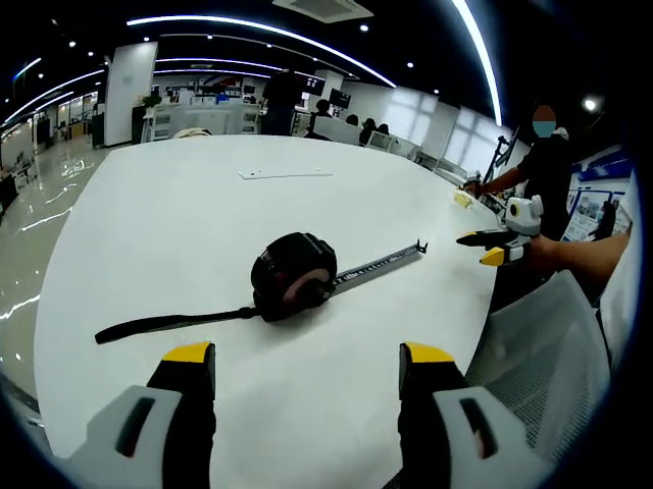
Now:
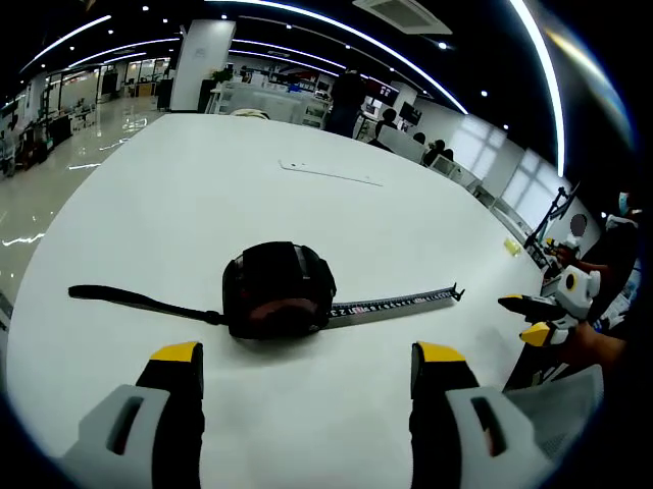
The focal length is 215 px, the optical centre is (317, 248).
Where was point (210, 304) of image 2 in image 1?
[239, 303]
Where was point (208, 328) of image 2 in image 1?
[245, 322]
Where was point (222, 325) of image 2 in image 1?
[256, 316]
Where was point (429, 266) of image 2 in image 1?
[392, 232]
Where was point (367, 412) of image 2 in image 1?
[388, 347]
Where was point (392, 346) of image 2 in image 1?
[385, 299]
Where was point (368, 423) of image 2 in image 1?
[393, 356]
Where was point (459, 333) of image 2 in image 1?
[434, 277]
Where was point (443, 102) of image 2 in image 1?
[370, 80]
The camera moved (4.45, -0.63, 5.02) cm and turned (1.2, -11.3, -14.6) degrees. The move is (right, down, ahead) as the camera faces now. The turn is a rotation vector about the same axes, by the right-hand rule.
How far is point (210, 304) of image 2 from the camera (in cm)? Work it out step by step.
Same point in image 1: (239, 303)
Lens distortion: too large to triangulate
Depth ≈ 18.0 cm
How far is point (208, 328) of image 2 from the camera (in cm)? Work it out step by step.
Same point in image 1: (245, 322)
Lens distortion: too large to triangulate
Depth ≈ 16.2 cm
